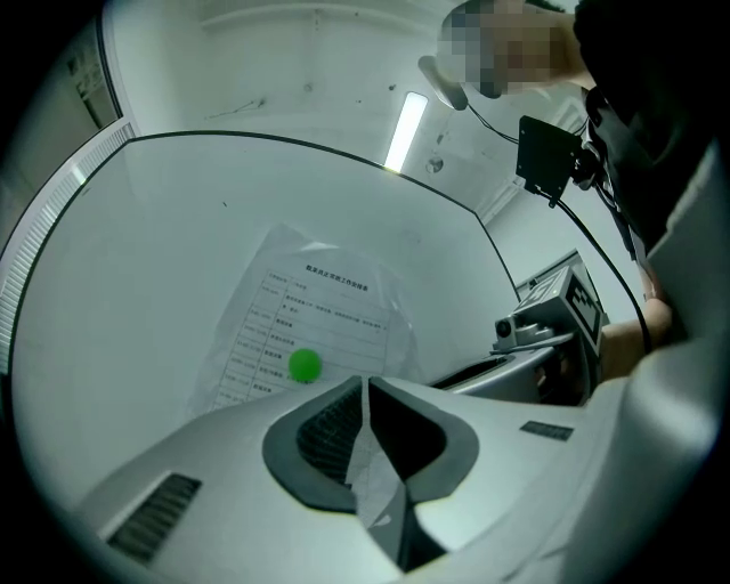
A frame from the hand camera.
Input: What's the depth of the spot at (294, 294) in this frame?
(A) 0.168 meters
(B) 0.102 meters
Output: A
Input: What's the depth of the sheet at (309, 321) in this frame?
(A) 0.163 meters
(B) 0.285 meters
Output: A
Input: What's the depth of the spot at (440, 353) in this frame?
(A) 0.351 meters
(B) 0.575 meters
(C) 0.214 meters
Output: C
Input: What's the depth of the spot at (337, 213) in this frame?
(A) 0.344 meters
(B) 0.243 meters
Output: B
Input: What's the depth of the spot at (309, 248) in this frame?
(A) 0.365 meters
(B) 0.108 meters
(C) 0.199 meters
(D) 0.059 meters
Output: C
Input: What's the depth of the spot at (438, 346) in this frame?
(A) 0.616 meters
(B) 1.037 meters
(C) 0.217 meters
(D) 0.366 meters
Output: C
